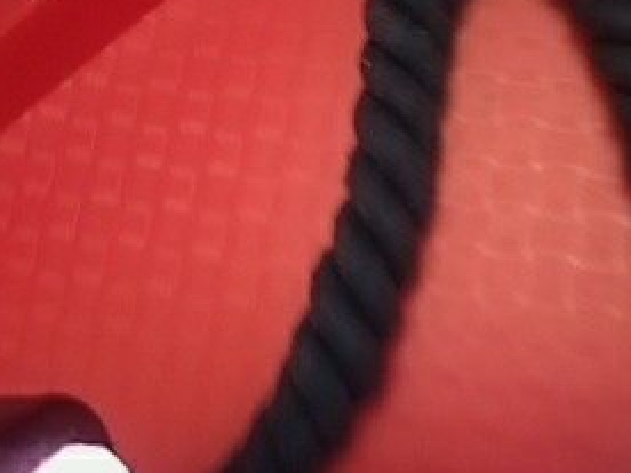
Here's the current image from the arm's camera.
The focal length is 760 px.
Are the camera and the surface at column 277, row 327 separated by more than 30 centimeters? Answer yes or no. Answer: no
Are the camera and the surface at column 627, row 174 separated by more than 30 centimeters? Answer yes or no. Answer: no
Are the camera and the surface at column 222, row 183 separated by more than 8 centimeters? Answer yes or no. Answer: yes
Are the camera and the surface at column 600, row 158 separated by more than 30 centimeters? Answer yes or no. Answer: no
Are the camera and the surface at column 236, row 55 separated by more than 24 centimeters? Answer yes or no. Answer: no
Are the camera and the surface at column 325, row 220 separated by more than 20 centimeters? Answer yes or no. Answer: no
